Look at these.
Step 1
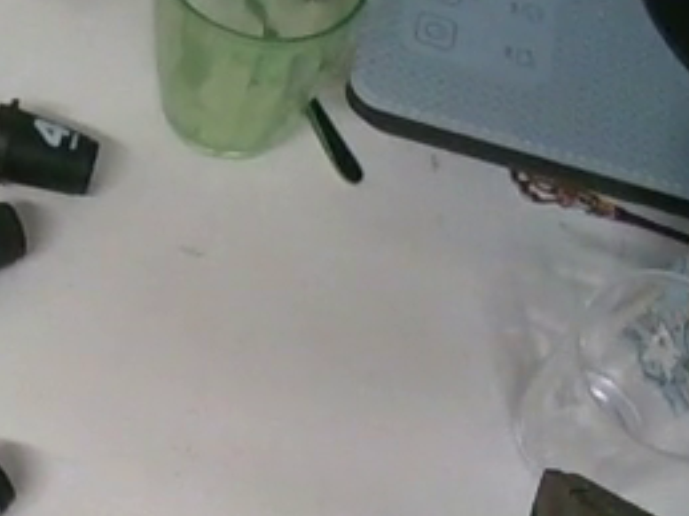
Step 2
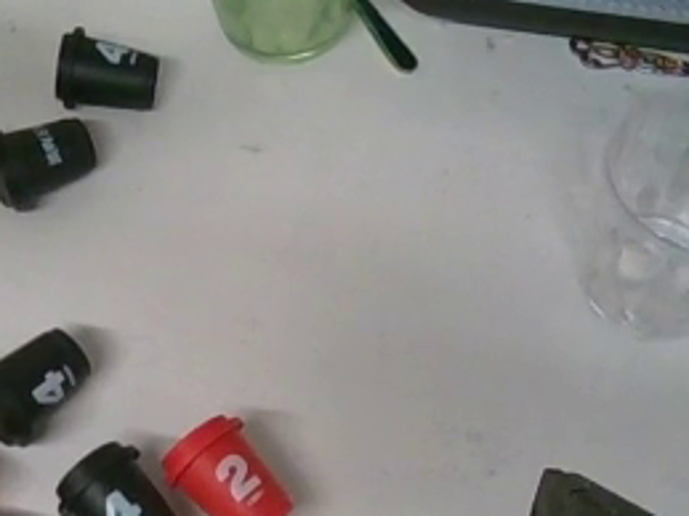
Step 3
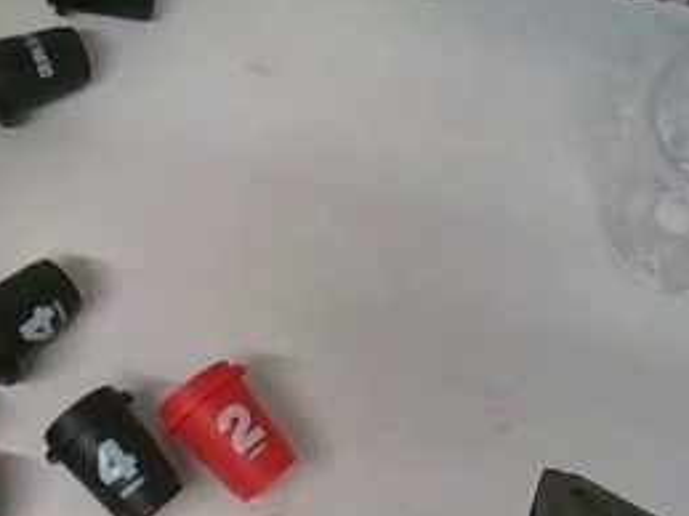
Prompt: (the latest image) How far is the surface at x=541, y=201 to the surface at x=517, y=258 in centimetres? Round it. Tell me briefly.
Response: That's roughly 3 cm.

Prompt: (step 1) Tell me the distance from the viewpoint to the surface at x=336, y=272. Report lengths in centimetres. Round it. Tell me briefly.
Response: About 45 cm from the camera.

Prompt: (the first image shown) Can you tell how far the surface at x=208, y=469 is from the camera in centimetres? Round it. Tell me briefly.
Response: The depth is 39 cm.

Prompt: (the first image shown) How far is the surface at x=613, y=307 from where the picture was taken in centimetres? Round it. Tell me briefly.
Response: The camera is 40 cm from the surface at x=613, y=307.

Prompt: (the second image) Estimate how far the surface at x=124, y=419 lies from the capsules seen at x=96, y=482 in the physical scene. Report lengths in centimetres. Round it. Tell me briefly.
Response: Straight line: 5 cm.

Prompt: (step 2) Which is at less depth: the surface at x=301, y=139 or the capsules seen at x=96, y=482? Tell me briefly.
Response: It's the capsules seen at x=96, y=482.

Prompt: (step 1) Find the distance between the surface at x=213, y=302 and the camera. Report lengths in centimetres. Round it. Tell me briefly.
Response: I'd say 42 cm.

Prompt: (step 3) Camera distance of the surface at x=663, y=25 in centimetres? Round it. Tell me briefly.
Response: I'd estimate 46 cm.

